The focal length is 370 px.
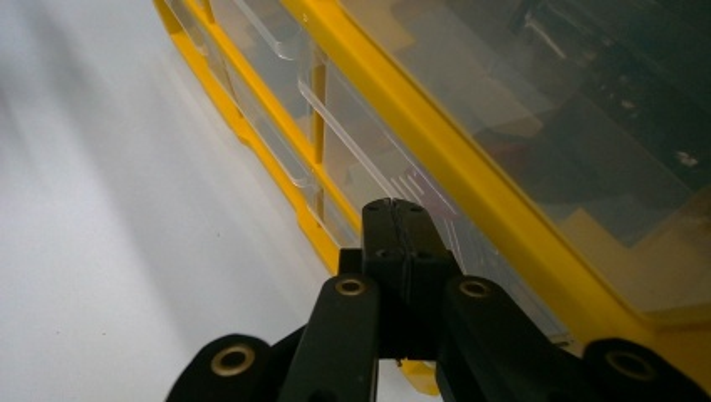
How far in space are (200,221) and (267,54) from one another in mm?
169

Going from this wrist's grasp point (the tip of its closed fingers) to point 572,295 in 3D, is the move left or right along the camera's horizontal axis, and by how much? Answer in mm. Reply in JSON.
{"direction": "right", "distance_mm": 37}

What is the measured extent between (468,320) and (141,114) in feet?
1.20

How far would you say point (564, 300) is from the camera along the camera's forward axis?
77 millimetres

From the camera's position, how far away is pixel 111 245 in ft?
0.94

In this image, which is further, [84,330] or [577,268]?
[84,330]

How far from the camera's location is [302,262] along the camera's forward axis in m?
0.29

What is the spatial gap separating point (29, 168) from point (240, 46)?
0.24 metres

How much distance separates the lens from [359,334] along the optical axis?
0.203ft

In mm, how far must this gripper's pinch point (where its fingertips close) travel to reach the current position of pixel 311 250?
192

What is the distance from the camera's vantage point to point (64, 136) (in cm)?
32.5

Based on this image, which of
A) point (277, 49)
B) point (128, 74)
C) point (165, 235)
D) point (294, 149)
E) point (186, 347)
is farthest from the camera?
point (128, 74)

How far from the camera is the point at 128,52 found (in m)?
0.37

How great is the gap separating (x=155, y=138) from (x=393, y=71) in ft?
0.98

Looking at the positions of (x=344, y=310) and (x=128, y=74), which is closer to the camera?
(x=344, y=310)

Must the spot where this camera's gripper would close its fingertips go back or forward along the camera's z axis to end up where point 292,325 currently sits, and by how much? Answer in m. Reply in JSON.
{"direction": "forward", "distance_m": 0.159}

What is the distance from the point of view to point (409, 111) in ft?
0.32

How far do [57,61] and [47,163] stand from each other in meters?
0.12

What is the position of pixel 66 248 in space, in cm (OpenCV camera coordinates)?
(-22.8, 3.8, 28.5)

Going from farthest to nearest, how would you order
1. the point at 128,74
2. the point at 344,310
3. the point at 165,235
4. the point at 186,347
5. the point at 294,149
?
the point at 128,74 > the point at 165,235 > the point at 186,347 > the point at 294,149 > the point at 344,310

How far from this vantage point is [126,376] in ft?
0.83

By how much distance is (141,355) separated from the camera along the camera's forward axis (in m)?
0.26

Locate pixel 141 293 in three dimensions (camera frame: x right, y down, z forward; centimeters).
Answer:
(-16.2, 7.1, 27.4)

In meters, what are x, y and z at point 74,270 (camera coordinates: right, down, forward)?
(-0.216, 0.054, 0.278)

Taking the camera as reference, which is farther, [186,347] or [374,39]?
[186,347]

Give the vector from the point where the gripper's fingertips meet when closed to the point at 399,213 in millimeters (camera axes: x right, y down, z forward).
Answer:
(5, -3, 2)

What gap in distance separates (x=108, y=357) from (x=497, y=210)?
0.29m
